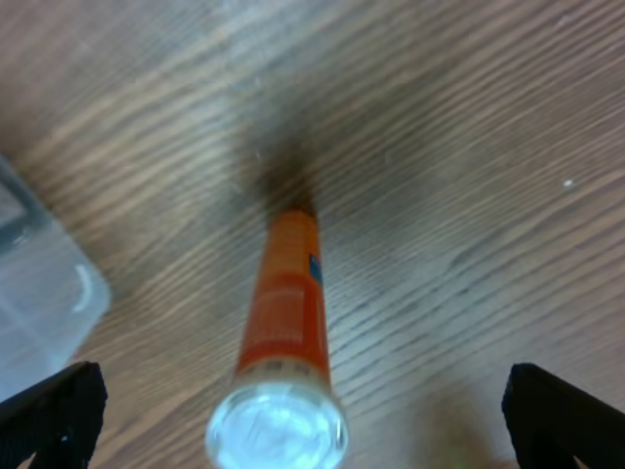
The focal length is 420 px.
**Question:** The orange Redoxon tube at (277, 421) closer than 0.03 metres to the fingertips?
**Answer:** yes

